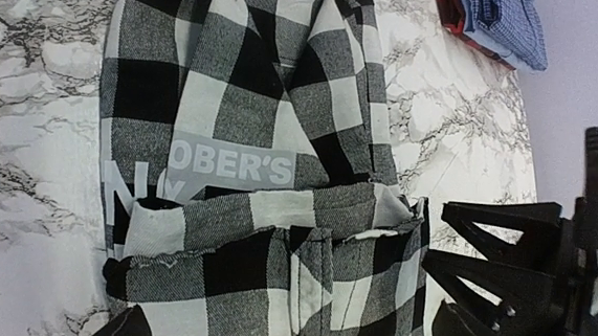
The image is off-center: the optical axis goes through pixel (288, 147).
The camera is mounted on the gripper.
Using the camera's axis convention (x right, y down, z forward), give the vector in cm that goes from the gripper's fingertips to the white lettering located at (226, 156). (-3.7, -4.8, 11.3)
